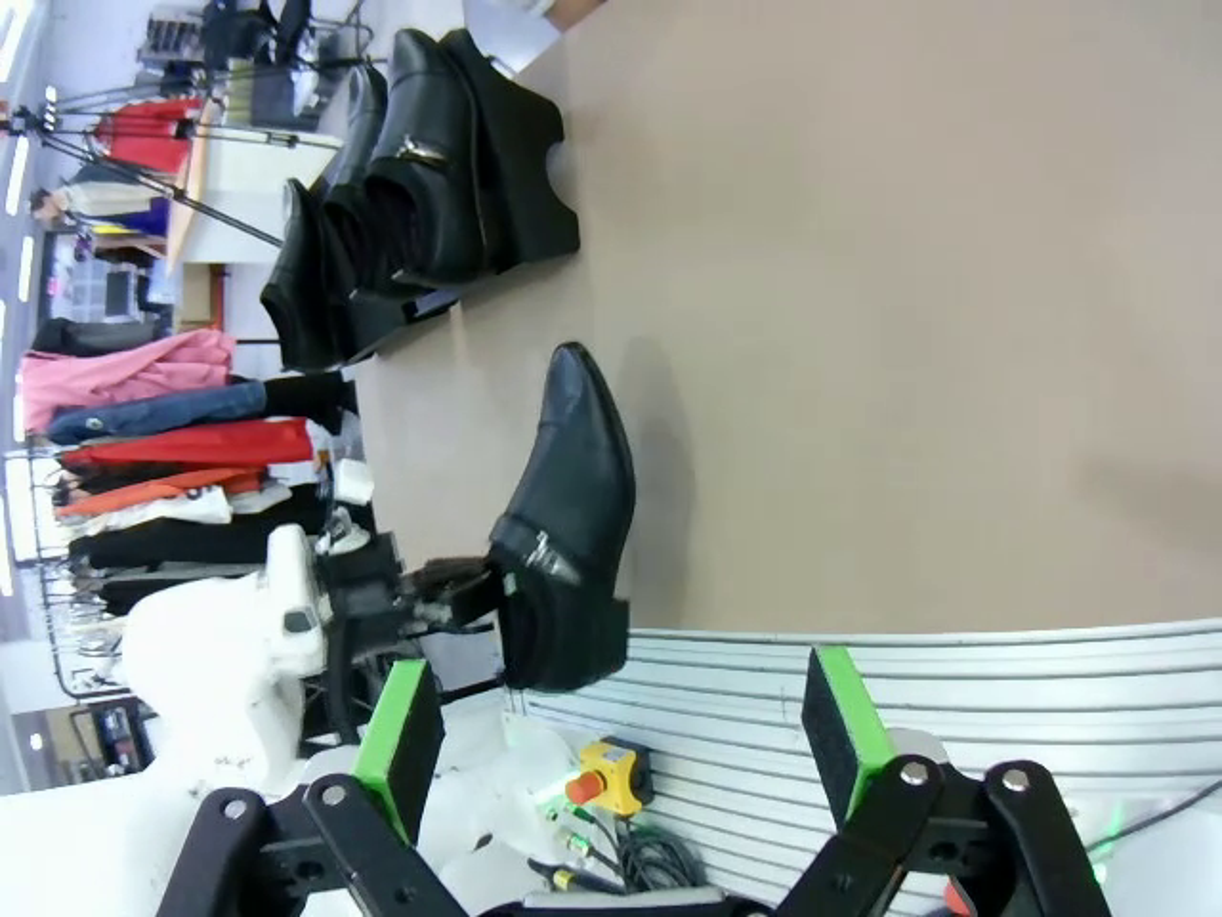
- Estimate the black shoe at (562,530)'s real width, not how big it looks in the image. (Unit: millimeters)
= 96
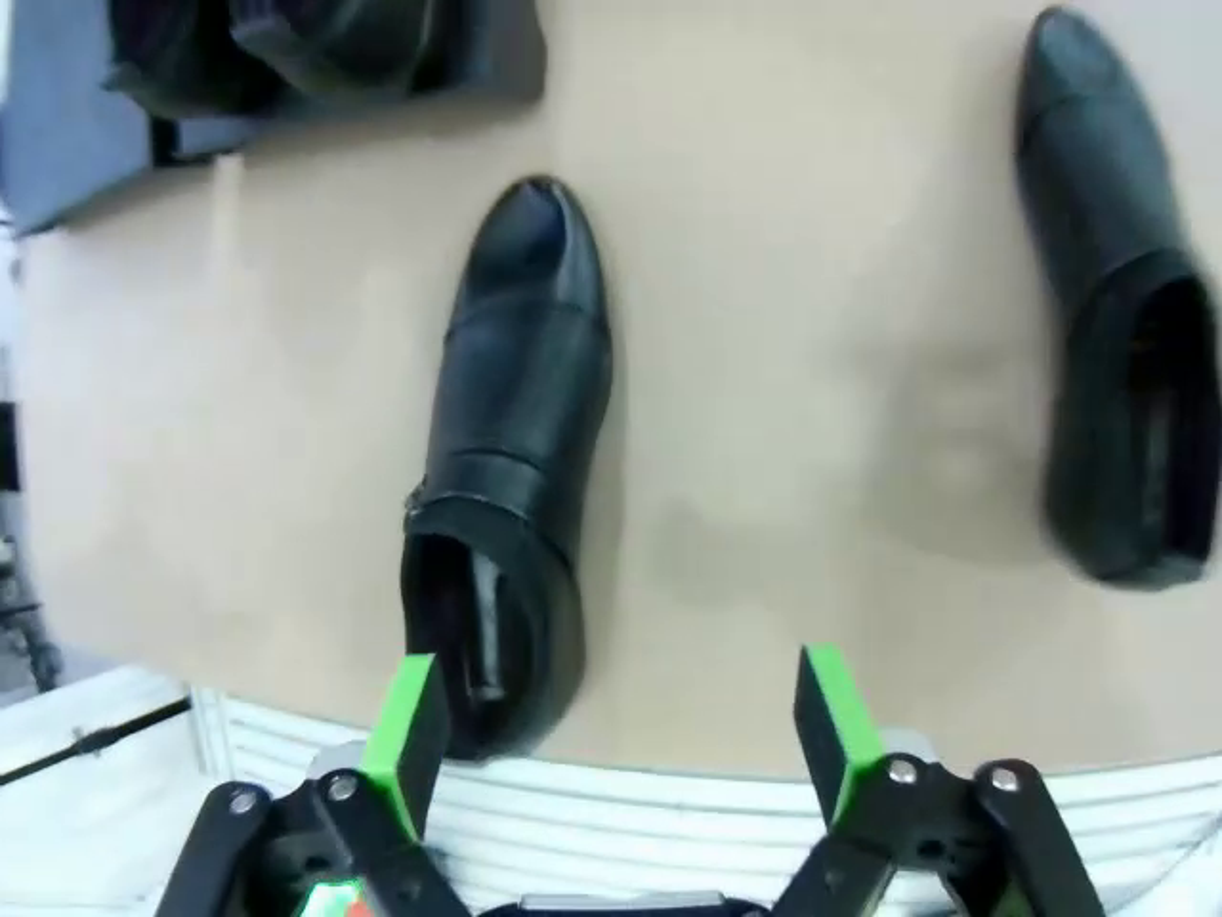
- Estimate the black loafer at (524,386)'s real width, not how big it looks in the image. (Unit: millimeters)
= 68
